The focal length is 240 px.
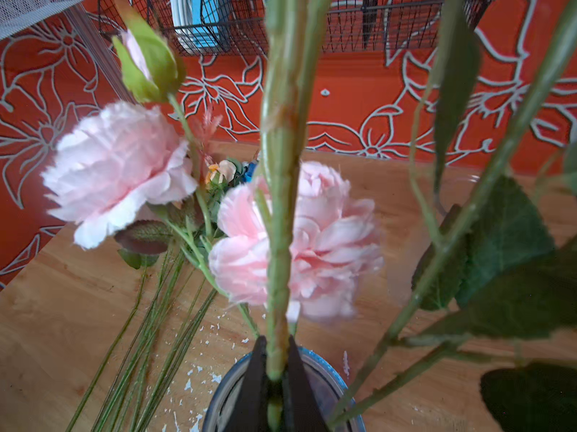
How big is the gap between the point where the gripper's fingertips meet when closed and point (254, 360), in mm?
18

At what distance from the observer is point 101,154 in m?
0.087

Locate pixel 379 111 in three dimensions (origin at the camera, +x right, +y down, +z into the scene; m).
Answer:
(0.193, -0.210, 0.523)

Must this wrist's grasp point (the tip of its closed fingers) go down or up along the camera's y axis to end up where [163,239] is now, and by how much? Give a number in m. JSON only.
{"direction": "up", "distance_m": 0.036}

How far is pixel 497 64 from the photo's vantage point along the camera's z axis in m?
0.406

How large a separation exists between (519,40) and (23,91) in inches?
38.20

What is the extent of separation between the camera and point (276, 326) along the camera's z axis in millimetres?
72

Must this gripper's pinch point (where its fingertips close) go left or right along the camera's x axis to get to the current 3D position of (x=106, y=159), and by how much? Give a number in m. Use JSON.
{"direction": "left", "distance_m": 0.061}

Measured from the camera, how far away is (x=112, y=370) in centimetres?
38.7

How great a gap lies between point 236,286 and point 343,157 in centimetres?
54.6

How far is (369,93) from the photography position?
1.647 feet

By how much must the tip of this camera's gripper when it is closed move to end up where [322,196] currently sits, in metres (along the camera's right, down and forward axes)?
(0.020, -0.055, 0.001)

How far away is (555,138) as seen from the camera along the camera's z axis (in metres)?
0.457

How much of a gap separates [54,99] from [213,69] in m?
0.414

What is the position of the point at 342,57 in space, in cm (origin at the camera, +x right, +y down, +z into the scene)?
(10.3, -28.9, 46.9)

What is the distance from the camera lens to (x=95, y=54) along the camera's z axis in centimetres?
63.0

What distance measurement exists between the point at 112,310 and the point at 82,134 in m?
0.481

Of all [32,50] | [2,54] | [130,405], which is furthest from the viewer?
[32,50]

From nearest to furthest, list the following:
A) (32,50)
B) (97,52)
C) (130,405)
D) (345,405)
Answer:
(345,405), (130,405), (32,50), (97,52)

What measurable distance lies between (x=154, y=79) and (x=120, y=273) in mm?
517

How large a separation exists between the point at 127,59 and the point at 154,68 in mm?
12

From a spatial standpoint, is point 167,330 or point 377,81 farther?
point 377,81

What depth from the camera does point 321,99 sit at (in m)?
0.546

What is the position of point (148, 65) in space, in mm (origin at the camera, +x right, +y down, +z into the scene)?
(-61, -61, 99)

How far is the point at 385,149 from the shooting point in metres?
0.585

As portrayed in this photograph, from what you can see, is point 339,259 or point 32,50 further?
point 32,50

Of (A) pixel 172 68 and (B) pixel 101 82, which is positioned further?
(B) pixel 101 82
